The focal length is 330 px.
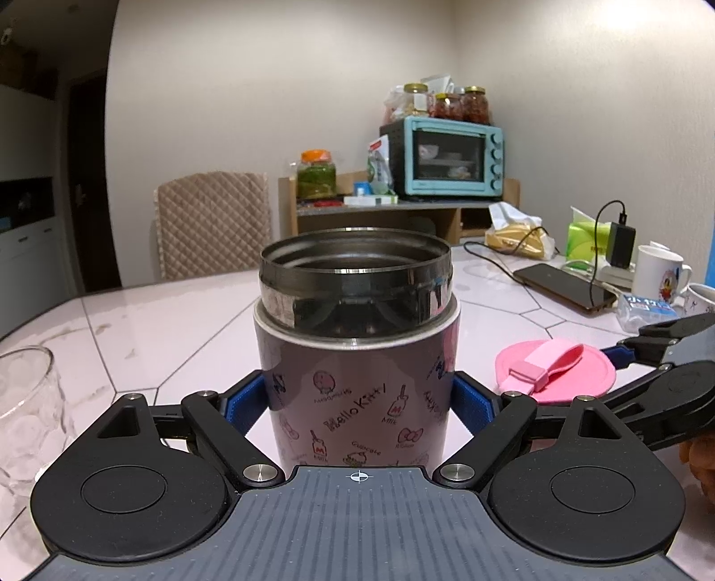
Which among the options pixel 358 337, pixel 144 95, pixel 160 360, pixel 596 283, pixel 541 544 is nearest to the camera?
pixel 541 544

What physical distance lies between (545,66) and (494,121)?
1.165ft

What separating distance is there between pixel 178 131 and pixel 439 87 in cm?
105.0

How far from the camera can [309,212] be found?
3.125 ft

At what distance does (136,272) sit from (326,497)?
144.5 centimetres

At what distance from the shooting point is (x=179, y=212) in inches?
39.95

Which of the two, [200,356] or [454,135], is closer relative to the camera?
[200,356]

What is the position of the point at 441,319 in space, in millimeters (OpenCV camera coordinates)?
(27, 8, 106)

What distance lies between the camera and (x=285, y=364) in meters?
0.10

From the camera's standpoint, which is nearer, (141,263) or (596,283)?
(596,283)

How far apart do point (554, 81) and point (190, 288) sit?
4.112ft

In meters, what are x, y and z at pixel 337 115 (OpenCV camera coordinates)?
(-0.088, -0.727, 1.214)

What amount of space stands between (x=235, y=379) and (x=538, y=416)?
0.782 feet

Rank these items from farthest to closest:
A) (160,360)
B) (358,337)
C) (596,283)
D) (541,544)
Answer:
(596,283) > (160,360) > (358,337) > (541,544)

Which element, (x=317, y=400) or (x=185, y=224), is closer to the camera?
(x=317, y=400)

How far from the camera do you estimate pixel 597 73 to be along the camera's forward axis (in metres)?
0.67

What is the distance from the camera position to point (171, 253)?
3.382 feet

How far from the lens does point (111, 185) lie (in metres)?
1.02

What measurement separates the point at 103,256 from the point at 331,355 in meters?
3.10

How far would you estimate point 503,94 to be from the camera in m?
1.08

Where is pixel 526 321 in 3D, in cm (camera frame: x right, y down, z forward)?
(19.0, 3.0, 34.6)

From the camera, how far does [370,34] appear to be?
1125mm

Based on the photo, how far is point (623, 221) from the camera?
39.1cm
